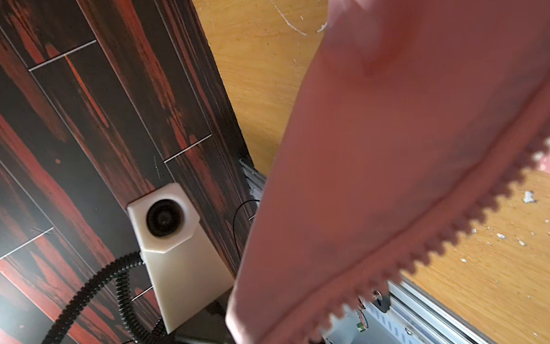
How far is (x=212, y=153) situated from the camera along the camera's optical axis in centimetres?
66.7

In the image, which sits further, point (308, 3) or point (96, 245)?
point (96, 245)

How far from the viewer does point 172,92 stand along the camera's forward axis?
0.589 metres

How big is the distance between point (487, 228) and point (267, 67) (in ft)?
0.895

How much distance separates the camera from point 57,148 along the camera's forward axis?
1.673ft

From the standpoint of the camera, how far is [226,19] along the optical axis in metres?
0.418

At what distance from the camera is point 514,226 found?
0.686 feet

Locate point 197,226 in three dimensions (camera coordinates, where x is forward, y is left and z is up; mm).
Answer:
(187, 48, -31)

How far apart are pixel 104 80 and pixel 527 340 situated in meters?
0.618

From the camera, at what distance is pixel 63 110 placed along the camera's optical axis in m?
0.501

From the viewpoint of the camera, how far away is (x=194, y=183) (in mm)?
664

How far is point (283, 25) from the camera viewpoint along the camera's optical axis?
0.318 m

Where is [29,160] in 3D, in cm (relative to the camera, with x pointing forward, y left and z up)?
(49.3, 41.1, 1.7)

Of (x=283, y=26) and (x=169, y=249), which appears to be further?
(x=283, y=26)

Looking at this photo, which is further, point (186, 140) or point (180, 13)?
point (186, 140)

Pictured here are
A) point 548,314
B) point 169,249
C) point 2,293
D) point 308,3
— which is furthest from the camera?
point 2,293

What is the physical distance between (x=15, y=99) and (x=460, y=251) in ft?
2.013

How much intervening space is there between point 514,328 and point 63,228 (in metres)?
0.652

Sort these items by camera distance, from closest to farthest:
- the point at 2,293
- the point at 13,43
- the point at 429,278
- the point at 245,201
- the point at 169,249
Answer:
the point at 169,249 < the point at 429,278 < the point at 13,43 < the point at 2,293 < the point at 245,201

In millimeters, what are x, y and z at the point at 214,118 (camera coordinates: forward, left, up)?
(646, 127, 103)

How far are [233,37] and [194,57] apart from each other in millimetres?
192

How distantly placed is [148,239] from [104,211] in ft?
1.596

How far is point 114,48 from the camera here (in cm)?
51.8
